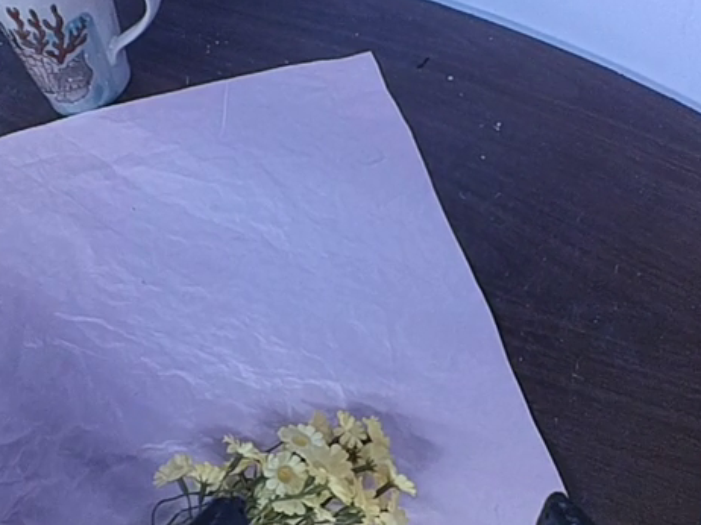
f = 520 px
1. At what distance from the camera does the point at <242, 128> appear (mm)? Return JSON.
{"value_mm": 358}
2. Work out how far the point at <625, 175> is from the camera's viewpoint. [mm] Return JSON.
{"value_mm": 354}
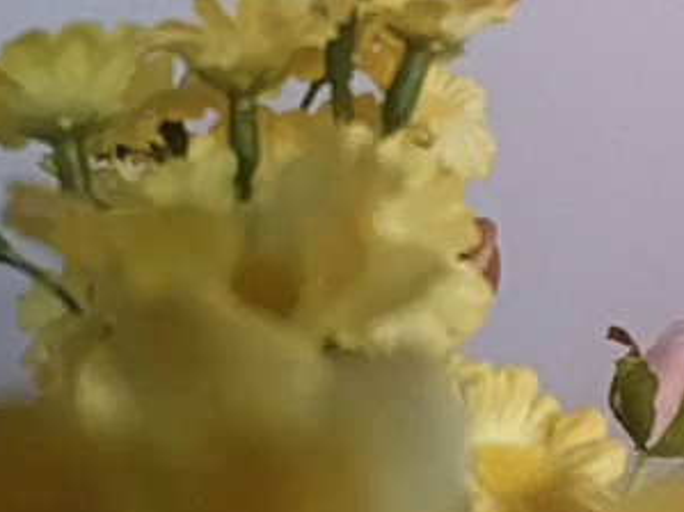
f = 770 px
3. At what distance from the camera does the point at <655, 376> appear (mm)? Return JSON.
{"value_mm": 163}
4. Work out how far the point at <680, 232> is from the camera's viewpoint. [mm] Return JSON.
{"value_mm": 659}
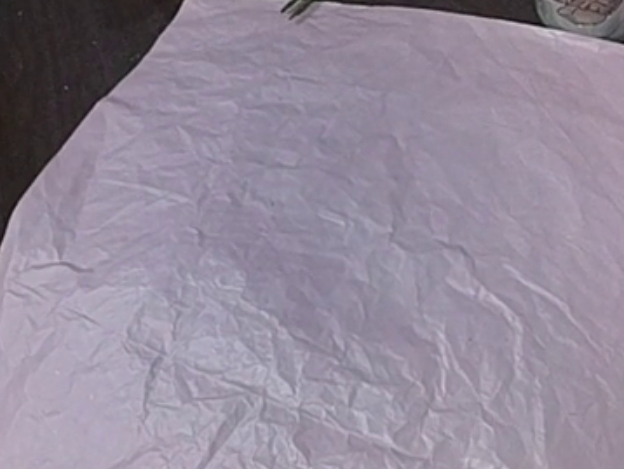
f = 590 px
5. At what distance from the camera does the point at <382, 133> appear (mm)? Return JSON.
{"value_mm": 329}
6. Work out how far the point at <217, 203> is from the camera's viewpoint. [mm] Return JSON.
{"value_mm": 329}
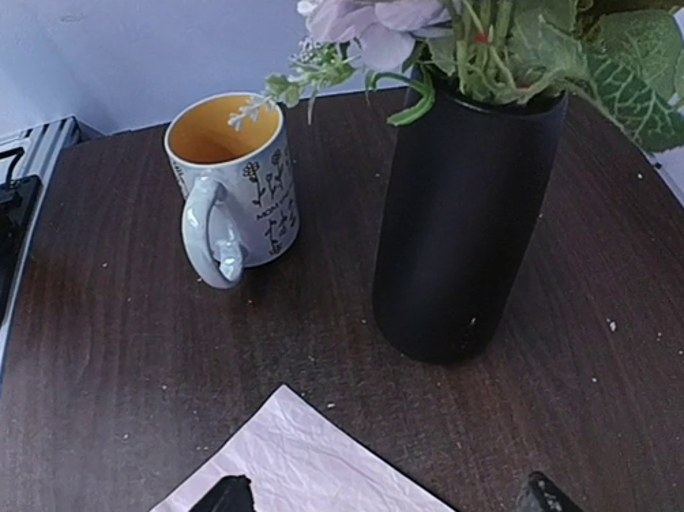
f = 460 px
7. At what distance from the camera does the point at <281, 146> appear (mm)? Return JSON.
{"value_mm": 316}
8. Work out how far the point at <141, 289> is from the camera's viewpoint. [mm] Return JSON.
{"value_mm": 375}
